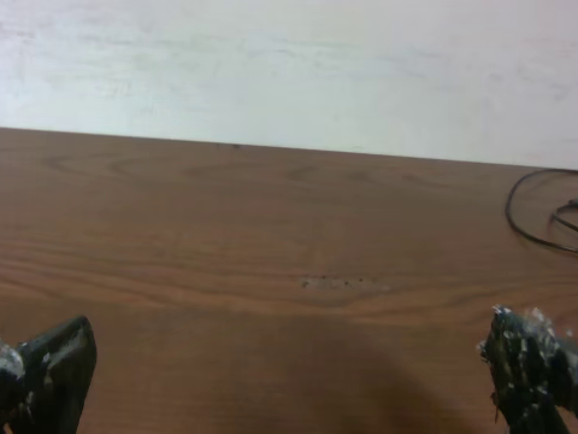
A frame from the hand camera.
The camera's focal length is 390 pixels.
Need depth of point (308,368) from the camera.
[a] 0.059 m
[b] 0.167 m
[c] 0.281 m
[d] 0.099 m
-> [c] 0.281 m
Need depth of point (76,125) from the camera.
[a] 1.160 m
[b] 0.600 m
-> [b] 0.600 m
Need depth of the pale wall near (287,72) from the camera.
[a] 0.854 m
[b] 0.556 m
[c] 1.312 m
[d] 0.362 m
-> [b] 0.556 m
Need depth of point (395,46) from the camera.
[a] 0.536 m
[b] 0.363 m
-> [a] 0.536 m
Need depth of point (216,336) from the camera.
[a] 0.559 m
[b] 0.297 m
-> [b] 0.297 m
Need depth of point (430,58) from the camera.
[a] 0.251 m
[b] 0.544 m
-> [b] 0.544 m
